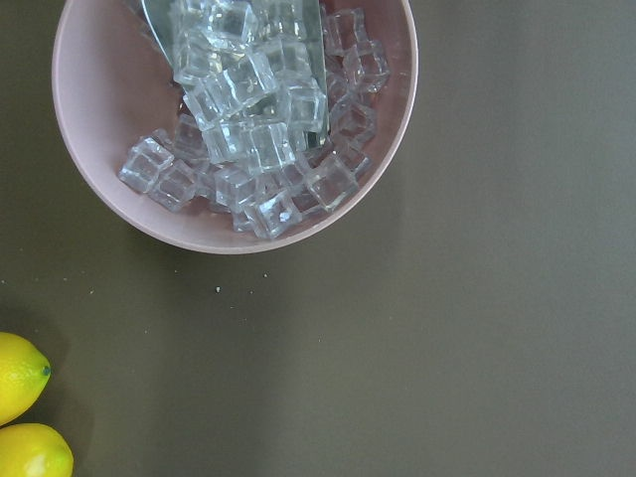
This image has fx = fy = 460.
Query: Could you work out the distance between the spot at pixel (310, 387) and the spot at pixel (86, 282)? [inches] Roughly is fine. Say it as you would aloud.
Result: Seven inches
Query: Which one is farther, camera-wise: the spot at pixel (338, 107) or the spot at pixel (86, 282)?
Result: The spot at pixel (86, 282)
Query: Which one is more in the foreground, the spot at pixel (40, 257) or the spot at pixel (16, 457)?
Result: The spot at pixel (16, 457)
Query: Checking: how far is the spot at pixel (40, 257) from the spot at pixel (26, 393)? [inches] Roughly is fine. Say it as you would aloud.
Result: Four inches
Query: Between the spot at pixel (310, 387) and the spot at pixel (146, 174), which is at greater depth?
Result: The spot at pixel (310, 387)
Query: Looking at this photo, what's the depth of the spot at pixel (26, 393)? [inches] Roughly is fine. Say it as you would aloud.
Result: Thirteen inches
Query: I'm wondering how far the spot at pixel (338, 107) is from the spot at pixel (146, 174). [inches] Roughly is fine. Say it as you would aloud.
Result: Five inches
